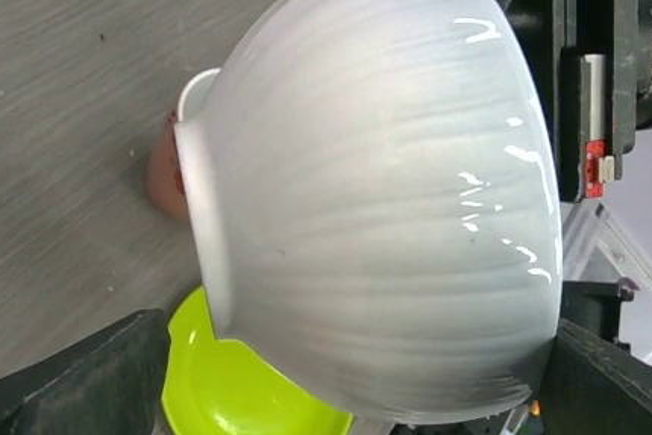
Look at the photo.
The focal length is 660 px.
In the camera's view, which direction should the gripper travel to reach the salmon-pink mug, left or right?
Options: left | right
left
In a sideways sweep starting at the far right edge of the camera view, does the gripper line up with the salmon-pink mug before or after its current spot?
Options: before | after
after
